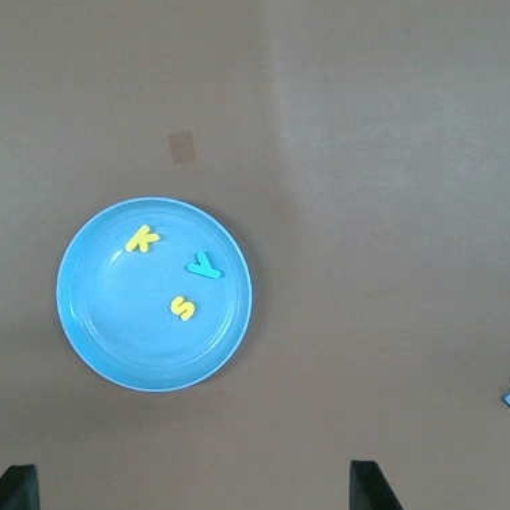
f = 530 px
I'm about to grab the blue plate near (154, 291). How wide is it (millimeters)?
~197 mm
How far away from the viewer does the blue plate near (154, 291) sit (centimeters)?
~54.9 cm
